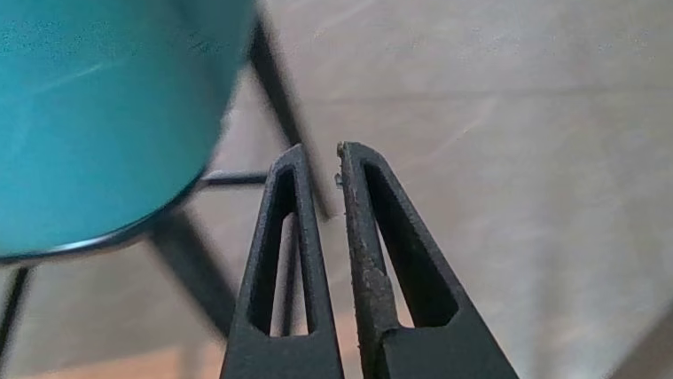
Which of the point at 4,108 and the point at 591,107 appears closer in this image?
the point at 4,108

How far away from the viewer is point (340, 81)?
1119 mm

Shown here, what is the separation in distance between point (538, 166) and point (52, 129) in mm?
872

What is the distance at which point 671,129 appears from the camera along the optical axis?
98.6 cm

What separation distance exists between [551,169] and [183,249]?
72.9 centimetres

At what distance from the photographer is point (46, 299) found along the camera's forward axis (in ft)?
2.906

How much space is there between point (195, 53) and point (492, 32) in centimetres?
99.2

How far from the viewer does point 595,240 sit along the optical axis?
34.60 inches

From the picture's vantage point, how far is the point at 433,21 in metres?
1.196

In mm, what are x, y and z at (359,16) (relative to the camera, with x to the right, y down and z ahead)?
(46, -372, 1230)

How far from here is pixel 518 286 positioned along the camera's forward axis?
0.844 metres

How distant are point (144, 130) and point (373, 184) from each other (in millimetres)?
160

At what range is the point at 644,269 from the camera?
0.845m

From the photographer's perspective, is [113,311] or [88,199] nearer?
[88,199]

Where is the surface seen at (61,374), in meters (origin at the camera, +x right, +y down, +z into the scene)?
(-0.407, 0.273, 0.813)

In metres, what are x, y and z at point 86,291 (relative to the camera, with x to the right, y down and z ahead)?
(-0.404, 0.164, 0.890)

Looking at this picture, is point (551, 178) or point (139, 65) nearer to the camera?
point (139, 65)

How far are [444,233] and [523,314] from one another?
0.536 feet

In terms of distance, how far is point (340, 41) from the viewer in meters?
1.186

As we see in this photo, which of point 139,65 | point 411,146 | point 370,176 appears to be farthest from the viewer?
point 411,146

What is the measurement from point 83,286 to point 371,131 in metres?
0.557

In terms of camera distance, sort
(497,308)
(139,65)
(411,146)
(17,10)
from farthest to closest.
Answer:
(411,146)
(497,308)
(139,65)
(17,10)

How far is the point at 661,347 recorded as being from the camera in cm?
35.7
